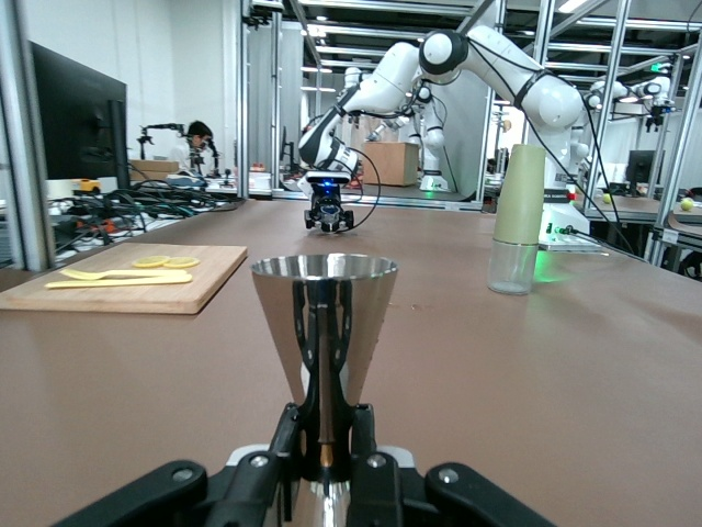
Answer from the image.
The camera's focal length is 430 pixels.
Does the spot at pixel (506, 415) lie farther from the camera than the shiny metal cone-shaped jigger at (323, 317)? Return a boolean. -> True
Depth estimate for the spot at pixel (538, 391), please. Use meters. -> Roughly 0.389 meters
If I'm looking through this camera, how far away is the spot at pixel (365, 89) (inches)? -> Roughly 42.3 inches
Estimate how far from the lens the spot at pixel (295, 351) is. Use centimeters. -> Roughly 12.1 centimeters
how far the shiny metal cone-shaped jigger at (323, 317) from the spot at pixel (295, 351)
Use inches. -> Roughly 0.6 inches
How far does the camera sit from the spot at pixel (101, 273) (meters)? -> Roughly 0.587 meters
